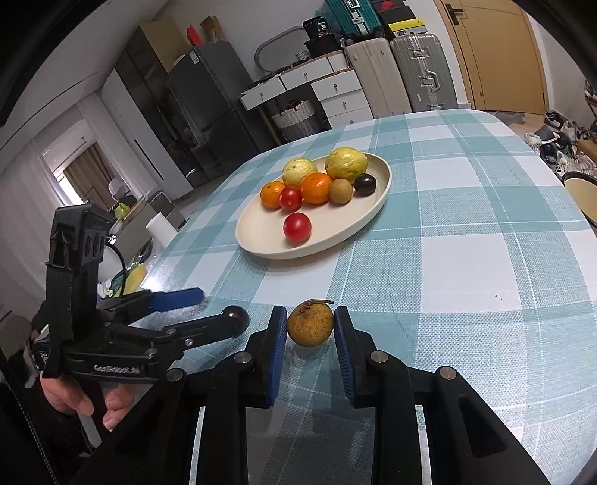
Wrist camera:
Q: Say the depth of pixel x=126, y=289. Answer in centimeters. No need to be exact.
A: The z-distance from the camera to pixel x=126, y=289 is 50 cm.
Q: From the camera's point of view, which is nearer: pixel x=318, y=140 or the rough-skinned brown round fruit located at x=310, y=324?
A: Weighing pixel x=318, y=140 against the rough-skinned brown round fruit located at x=310, y=324 for camera distance, the nearer is the rough-skinned brown round fruit located at x=310, y=324.
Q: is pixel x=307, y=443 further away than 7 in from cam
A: Nope
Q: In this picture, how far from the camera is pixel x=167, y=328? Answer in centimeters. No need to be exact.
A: The distance between the lens and pixel x=167, y=328 is 12 cm.
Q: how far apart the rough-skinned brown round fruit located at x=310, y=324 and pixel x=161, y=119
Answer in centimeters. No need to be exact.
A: The distance from the rough-skinned brown round fruit located at x=310, y=324 to pixel x=161, y=119 is 299 cm.
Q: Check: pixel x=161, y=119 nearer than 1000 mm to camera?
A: Nope
